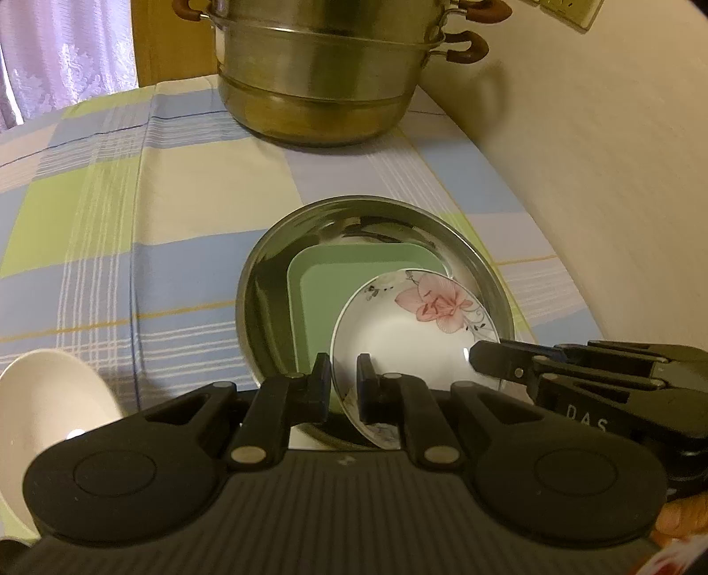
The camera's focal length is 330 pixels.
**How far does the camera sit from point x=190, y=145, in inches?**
about 13.4 in

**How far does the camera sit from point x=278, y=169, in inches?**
about 13.4 in

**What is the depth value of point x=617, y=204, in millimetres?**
about 273 mm

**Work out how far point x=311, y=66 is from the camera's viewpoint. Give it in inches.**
about 10.5 in

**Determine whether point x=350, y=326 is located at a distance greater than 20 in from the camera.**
nope

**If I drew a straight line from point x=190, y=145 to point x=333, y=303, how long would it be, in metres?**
about 0.261 m

